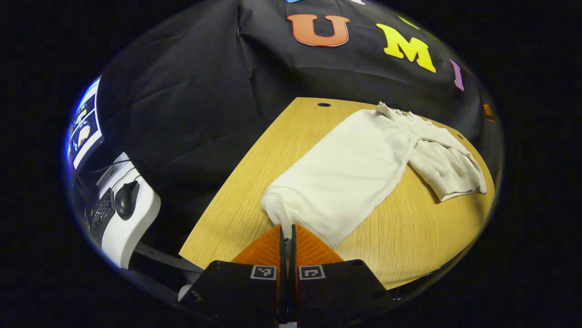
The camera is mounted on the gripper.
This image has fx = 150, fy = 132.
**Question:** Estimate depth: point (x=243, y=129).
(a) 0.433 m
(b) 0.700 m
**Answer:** (b) 0.700 m

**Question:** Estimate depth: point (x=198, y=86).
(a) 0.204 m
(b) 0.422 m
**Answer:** (b) 0.422 m

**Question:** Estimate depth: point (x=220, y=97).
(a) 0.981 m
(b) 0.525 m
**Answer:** (b) 0.525 m

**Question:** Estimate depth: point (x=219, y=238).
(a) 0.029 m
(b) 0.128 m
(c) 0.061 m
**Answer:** (b) 0.128 m

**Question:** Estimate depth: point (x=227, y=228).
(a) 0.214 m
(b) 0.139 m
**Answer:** (b) 0.139 m

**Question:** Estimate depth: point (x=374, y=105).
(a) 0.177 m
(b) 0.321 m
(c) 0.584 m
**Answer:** (c) 0.584 m

